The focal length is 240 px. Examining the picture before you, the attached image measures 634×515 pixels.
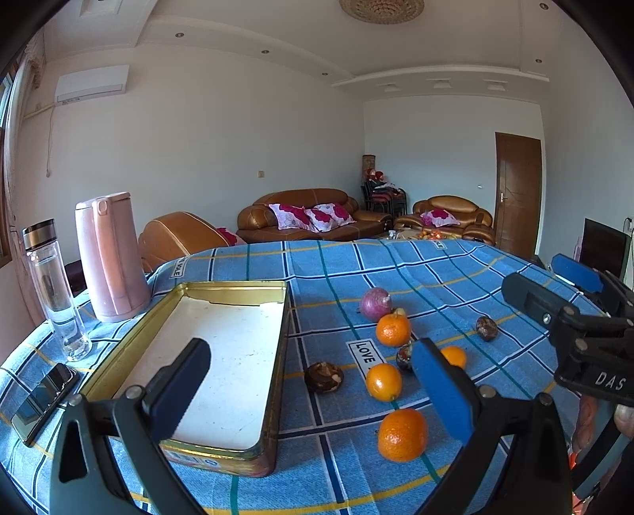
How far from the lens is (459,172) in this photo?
330.0cm

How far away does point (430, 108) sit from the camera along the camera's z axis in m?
3.218

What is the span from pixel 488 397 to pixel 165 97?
288.2 cm

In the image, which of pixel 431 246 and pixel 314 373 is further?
pixel 431 246

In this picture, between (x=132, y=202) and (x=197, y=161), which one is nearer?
(x=132, y=202)

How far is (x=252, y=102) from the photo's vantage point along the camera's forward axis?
2434mm

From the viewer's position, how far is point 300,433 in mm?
180

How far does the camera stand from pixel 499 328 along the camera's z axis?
0.293 meters

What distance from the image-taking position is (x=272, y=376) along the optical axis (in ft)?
0.621

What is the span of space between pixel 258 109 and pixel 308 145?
99.6 cm

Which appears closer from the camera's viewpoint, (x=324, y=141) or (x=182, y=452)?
(x=182, y=452)

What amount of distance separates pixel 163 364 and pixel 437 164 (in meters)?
4.497

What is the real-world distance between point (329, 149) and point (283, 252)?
369.3 cm

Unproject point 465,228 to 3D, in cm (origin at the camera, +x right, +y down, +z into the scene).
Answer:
(220.2, -59.8, 288.8)

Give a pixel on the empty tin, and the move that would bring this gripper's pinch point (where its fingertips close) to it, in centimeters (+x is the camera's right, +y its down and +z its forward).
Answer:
(221, 348), offset (-11.4, 6.6, 15.8)

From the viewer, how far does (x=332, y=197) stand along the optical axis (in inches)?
135.45

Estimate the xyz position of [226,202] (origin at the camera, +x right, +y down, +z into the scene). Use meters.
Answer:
(-0.957, -0.787, 2.601)

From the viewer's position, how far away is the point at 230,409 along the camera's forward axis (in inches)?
7.79
